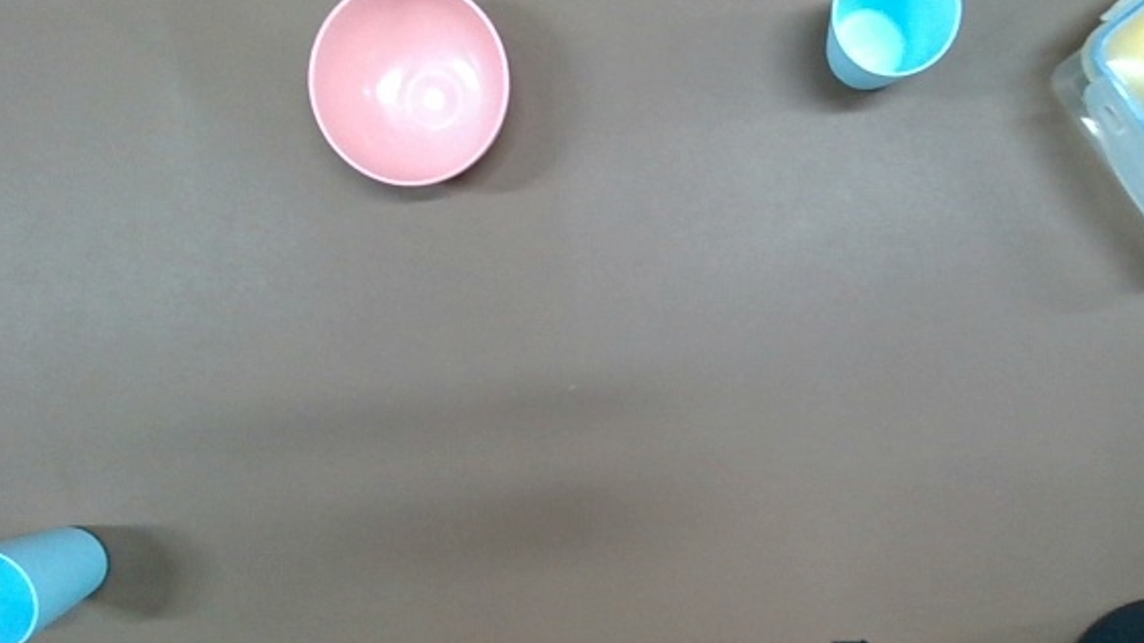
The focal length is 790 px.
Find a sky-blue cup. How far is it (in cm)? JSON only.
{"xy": [896, 9], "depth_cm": 53.7}
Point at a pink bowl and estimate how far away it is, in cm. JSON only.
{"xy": [408, 57], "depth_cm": 56.1}
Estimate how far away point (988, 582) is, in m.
0.600
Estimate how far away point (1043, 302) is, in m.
0.574
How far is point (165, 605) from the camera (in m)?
0.633
